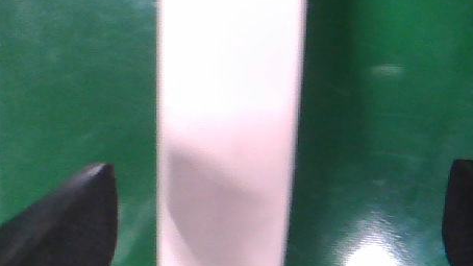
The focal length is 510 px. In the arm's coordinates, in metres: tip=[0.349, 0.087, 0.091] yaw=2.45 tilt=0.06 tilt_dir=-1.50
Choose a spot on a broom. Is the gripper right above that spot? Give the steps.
Broom: pixel (230, 98)
Where the gripper would land: (284, 147)
Gap right in the image ~ -0.015 m
Gap up in the image ~ 0.015 m
Image right, in the arm's axes = (cos(yaw), sin(yaw)) = (cos(2.45), sin(2.45)) = (-0.770, 0.638)
Image up, in the arm's axes = (-sin(yaw), cos(yaw)) = (-0.638, -0.770)
Move = gap right * image right + gap up * image up = -0.015 * (-0.770, 0.638) + 0.015 * (-0.638, -0.770) = (0.002, -0.021) m
Goal = tip + move = (0.349, 0.087) + (0.002, -0.021) = (0.351, 0.066) m
Length of the move = sqrt(0.002**2 + (-0.021)**2) = 0.021 m
Lined up (within 0.02 m)? 0.021 >= 0.02, so no
